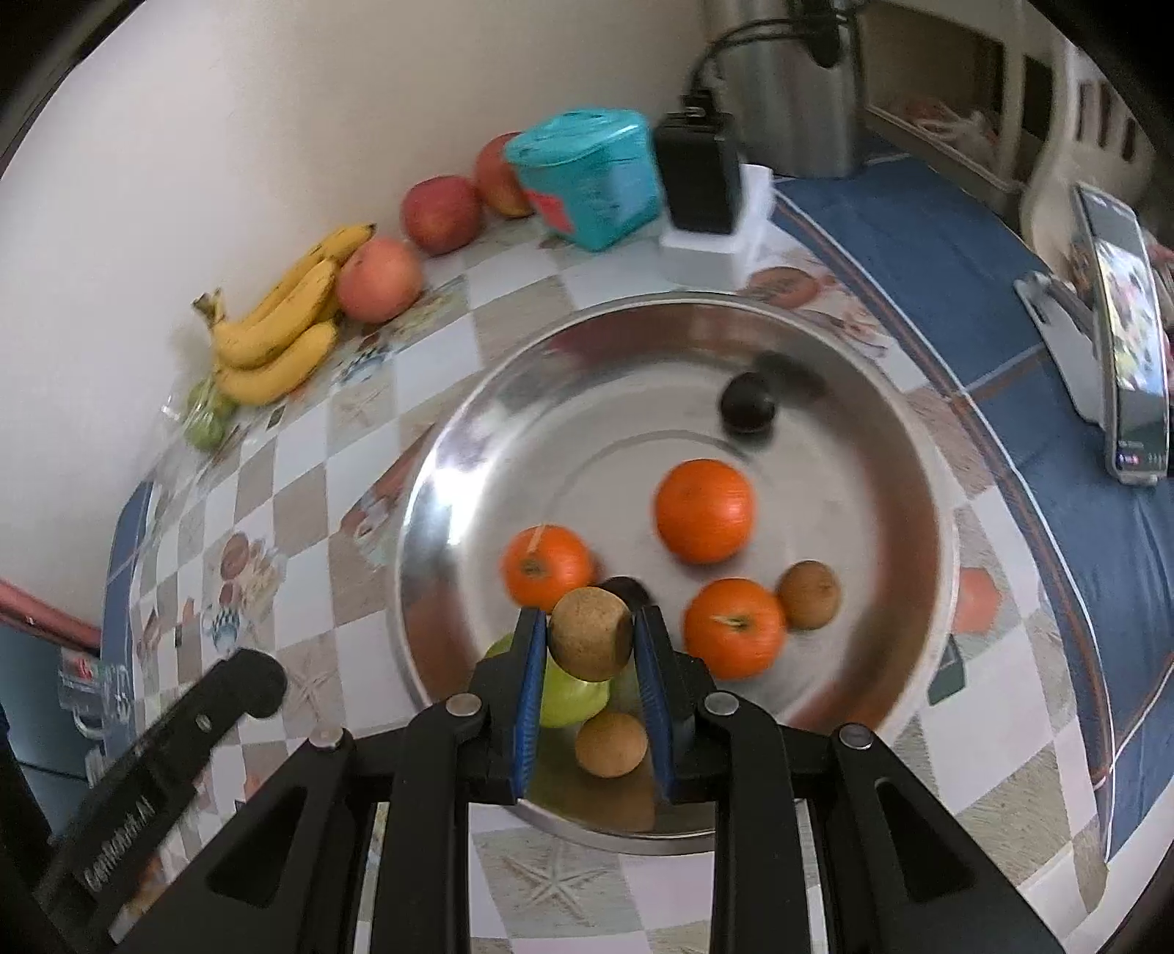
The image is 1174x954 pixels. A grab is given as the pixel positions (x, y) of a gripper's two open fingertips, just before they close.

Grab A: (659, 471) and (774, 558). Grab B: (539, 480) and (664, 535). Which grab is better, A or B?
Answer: A

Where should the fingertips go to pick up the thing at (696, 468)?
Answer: [[633, 536], [777, 509]]

